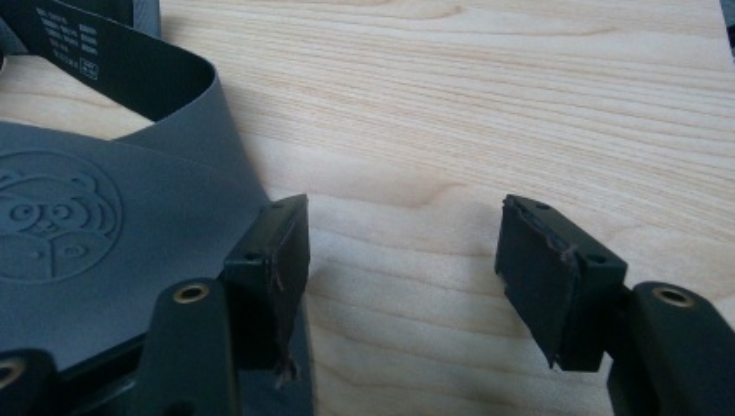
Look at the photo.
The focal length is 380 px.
> Is pixel (701, 233) less than 0.05 m out from the lens?
no
> Can you tell if the round embossed bear-face emblem located at (51, 217) is more than 0.1 m away from the camera?
no
> Quick check: how far is pixel (252, 136) from the round embossed bear-face emblem located at (51, 217)?
~0.078 m
> Pixel (656, 136) is how far from the camera?
~0.134 m
> Is the gap between the camera and pixel (491, 250) smaller than 0.2 m?
yes
